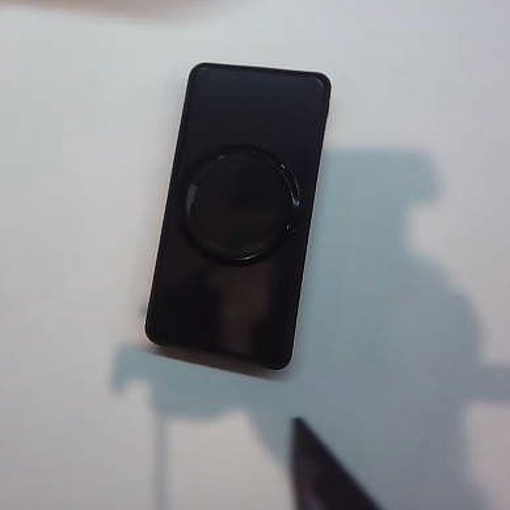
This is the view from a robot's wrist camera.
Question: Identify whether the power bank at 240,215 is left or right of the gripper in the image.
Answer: right

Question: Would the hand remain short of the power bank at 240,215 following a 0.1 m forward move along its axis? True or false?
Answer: true

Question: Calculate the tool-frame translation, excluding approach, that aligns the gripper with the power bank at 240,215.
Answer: right: 0.036 m and down: 0.073 m

